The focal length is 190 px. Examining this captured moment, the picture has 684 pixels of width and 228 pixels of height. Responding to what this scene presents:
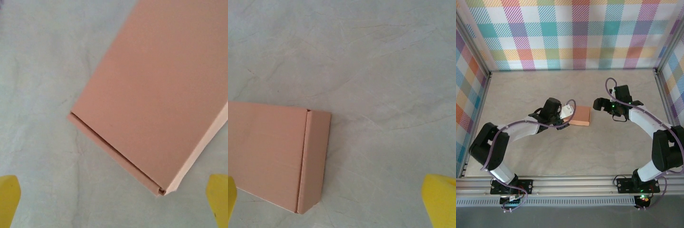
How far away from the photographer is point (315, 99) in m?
0.224

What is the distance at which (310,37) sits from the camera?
0.234 meters

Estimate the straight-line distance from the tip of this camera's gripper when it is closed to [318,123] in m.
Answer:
0.102

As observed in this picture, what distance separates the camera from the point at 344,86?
0.691 ft

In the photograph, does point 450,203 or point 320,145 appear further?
point 320,145

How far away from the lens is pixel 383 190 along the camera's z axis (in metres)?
0.185

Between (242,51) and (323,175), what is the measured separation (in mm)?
233

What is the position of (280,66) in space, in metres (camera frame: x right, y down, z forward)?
(-0.084, -0.065, 0.251)

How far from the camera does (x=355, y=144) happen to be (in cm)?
20.0

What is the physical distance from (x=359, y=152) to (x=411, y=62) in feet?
0.338

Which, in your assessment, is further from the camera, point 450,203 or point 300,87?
point 300,87

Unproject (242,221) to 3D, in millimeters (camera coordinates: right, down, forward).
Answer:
(-147, 159, 260)

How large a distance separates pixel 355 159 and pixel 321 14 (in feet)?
0.587

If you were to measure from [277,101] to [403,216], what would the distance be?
0.197m

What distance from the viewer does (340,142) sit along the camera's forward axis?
0.681 feet

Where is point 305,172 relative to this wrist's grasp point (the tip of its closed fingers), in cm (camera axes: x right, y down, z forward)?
(-2.8, 2.0, 8.4)

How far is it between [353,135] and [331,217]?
0.093 m

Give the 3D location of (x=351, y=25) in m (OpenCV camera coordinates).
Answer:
(0.011, -0.100, 0.213)

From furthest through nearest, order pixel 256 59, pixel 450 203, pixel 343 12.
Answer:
pixel 256 59 > pixel 343 12 > pixel 450 203

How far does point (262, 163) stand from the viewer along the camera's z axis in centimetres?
19.5

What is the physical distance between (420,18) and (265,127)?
0.623 feet

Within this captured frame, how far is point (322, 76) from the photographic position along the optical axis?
223mm

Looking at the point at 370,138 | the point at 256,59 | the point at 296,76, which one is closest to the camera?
the point at 370,138

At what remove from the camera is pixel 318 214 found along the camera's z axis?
0.693 feet

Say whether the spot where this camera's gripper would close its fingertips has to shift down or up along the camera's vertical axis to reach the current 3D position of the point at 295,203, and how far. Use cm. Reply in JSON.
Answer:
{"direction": "down", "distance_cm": 5.1}

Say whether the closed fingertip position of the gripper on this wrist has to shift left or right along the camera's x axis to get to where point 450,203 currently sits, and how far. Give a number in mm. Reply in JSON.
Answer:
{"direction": "right", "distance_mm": 50}

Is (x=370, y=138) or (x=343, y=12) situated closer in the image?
(x=370, y=138)
